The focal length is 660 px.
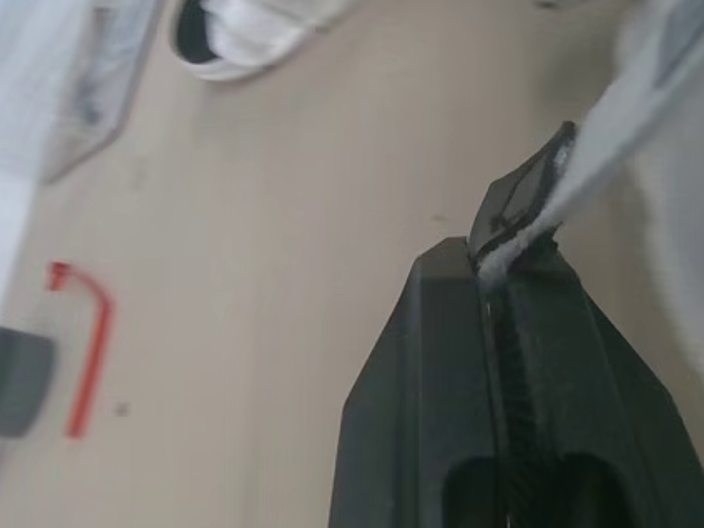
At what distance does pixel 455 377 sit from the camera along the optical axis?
0.063m

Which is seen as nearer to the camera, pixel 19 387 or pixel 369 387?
pixel 369 387

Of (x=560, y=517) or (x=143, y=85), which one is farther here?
(x=143, y=85)

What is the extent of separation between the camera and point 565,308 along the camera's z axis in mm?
69

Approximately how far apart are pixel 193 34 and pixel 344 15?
108 mm

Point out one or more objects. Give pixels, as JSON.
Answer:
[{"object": "strap", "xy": [646, 82]}]

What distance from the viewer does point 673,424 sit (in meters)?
0.061

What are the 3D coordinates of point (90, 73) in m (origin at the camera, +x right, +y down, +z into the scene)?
(-0.236, -0.174, 0.613)

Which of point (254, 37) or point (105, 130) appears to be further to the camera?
point (105, 130)

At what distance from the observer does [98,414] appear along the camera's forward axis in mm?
381

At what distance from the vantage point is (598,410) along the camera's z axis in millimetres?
60

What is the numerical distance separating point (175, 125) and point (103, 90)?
17.0 cm

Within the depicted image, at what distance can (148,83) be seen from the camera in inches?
20.41

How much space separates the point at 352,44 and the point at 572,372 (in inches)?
10.07

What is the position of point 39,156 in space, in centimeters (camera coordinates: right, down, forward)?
(-29.2, -10.2, 64.3)

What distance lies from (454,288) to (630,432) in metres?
0.024

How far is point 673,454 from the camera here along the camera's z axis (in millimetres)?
59

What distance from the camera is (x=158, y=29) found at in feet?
1.796
